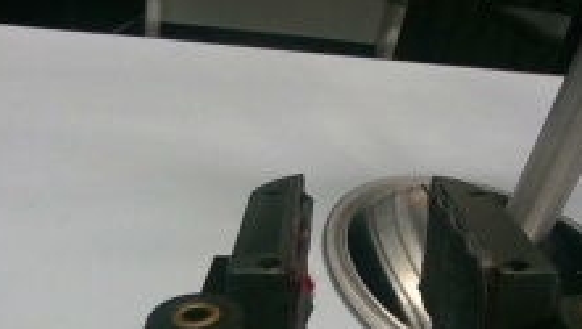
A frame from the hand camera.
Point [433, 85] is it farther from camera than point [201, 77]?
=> Yes.
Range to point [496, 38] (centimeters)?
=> 214.2 centimeters.
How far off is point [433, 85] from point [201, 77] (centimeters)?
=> 17.6 centimeters.
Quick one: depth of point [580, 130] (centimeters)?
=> 19.1 centimeters.
